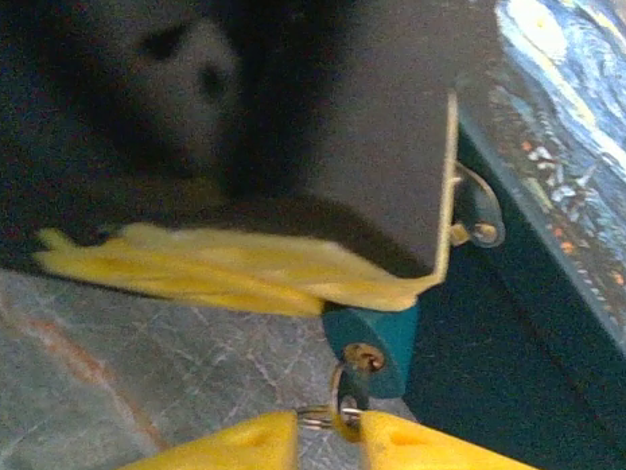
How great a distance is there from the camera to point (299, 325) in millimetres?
155

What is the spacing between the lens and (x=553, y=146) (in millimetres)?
122

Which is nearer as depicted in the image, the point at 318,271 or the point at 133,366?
the point at 318,271

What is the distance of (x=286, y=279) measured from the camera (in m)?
0.069

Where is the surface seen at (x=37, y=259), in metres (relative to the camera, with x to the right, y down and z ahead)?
(-0.032, 0.003, 0.062)

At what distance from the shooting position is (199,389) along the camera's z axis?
0.133m

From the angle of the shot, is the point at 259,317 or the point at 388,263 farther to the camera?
the point at 259,317

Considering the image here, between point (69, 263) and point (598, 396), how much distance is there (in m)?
0.110

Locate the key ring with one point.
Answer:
(341,416)

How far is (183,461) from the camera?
0.073m

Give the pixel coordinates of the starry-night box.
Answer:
[594, 229]

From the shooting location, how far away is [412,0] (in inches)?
2.23

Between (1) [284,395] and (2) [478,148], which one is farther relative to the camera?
(1) [284,395]

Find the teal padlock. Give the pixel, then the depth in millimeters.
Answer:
[377,338], 95 millimeters

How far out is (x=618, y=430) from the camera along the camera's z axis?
0.373ft

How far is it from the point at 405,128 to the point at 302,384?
10.9 cm

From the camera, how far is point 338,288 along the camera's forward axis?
2.93 inches

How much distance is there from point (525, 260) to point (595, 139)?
0.162 feet

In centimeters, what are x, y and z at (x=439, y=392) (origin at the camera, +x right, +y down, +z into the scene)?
(3.7, 4.6, 15.1)
